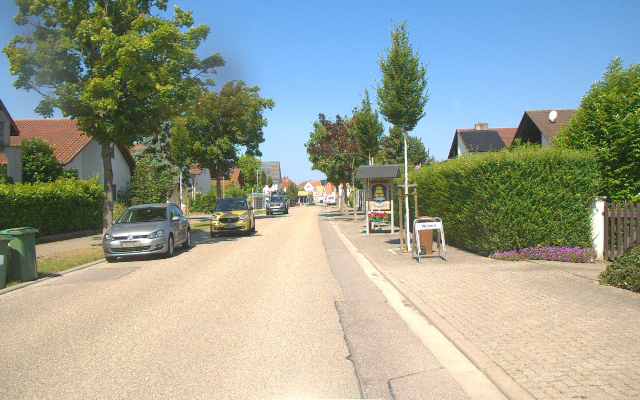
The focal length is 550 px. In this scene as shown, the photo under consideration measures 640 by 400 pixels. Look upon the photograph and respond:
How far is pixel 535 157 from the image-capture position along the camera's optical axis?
1281 centimetres

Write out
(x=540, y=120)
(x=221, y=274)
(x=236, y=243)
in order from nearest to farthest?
(x=221, y=274) → (x=236, y=243) → (x=540, y=120)

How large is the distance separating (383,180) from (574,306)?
599 inches

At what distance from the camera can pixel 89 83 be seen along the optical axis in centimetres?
1924

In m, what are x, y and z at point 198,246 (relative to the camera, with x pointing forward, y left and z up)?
(18.29, 4.04, -1.48)

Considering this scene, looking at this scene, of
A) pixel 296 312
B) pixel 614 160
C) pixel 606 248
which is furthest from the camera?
pixel 614 160

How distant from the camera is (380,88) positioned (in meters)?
15.0

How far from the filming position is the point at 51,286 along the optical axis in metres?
10.8

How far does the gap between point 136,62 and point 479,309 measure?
12369mm

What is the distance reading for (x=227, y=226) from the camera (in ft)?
74.6

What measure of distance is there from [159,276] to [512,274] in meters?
6.93

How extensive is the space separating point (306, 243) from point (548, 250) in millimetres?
8306

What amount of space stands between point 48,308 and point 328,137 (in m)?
29.1

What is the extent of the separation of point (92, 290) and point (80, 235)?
56.0 ft

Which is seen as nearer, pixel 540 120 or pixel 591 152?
pixel 591 152

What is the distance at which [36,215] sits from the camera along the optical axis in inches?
832

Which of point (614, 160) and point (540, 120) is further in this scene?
point (540, 120)

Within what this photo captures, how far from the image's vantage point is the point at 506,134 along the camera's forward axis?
66.7 meters

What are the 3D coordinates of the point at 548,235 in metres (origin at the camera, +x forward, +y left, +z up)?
(12.78, -5.30, -0.79)

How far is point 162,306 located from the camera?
25.9 feet

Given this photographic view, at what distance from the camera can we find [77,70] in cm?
1925

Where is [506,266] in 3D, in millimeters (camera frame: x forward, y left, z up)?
(11408, -3870, -1306)

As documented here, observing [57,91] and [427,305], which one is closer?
[427,305]
